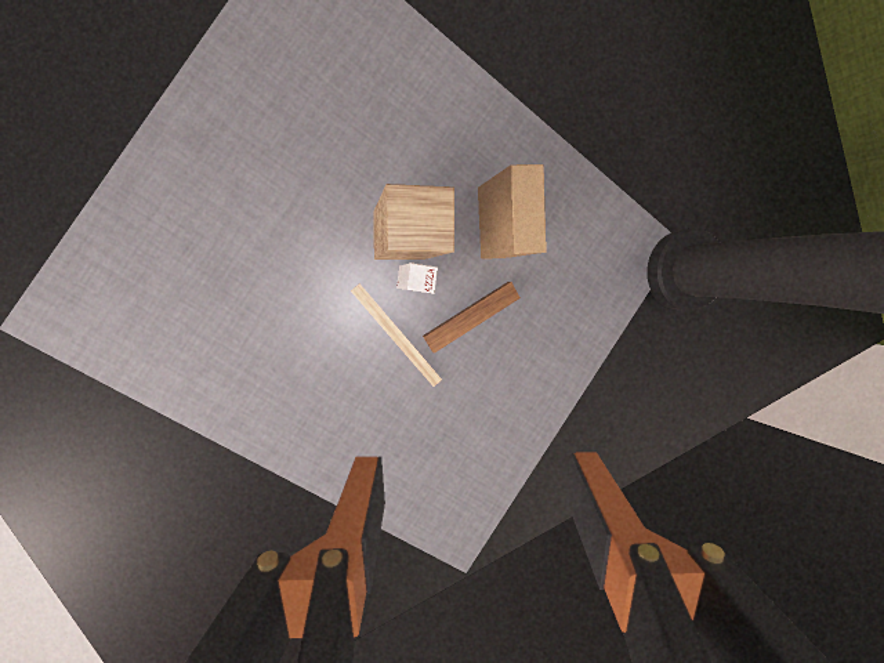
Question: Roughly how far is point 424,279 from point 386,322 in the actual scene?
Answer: 8.7 cm

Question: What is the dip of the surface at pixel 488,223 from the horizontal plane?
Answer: 90 degrees

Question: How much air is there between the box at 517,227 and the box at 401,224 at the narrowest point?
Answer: 5.7 cm

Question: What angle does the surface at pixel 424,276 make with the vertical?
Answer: 90 degrees

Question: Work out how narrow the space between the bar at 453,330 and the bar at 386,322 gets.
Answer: 1.1 cm

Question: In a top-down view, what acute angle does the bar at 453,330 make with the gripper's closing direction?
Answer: 30 degrees

